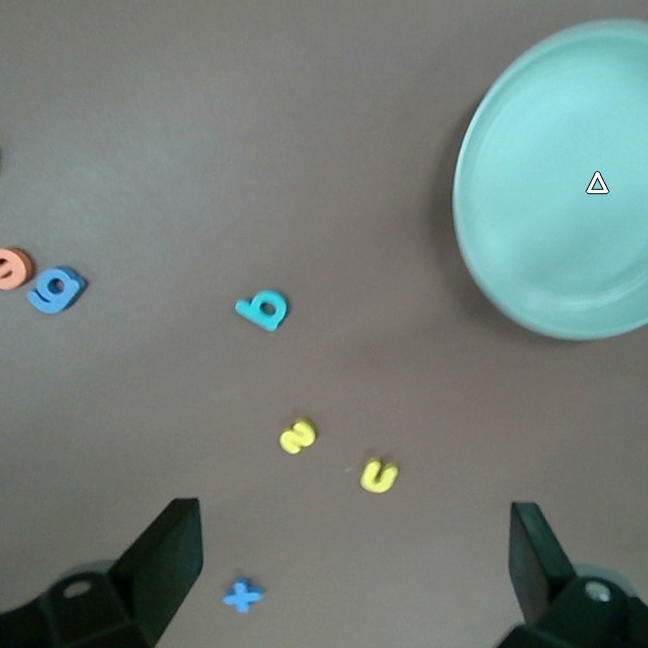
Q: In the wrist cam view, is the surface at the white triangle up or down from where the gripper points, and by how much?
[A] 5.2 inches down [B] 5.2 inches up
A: B
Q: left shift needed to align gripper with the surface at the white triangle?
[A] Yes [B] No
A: B
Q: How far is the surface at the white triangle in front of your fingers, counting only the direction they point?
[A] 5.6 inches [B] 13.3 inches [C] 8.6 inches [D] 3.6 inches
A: C
